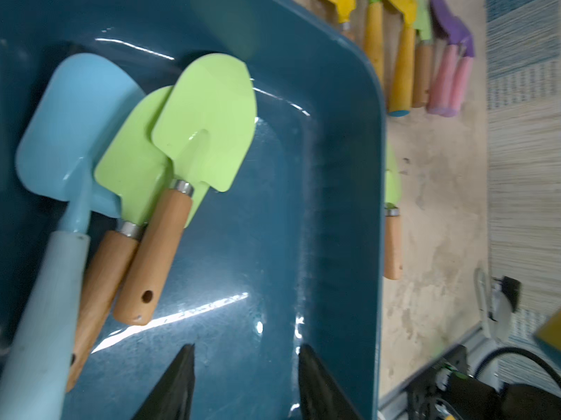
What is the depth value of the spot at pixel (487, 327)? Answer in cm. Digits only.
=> 56.7
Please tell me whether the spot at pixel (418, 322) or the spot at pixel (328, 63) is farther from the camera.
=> spot at pixel (418, 322)
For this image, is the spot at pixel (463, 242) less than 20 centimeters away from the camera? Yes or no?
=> No
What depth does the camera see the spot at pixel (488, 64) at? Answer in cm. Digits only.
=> 63.0
